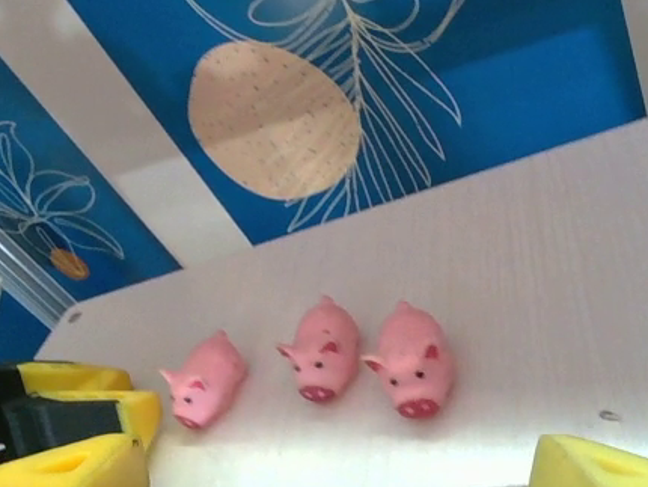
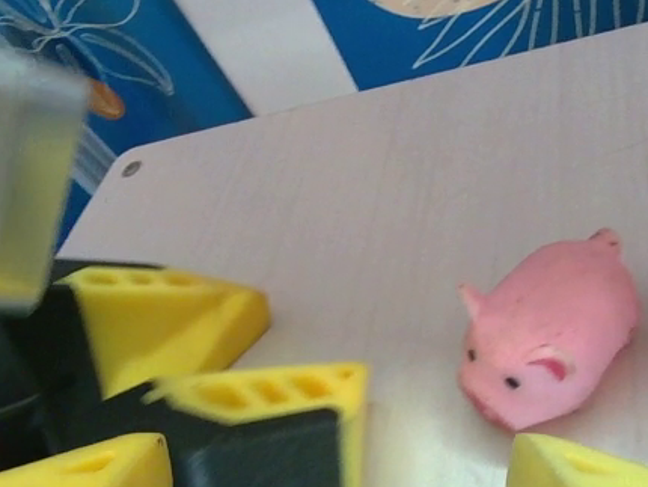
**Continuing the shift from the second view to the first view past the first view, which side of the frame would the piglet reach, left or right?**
left

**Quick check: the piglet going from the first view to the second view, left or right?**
right

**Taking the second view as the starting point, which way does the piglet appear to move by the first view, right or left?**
left

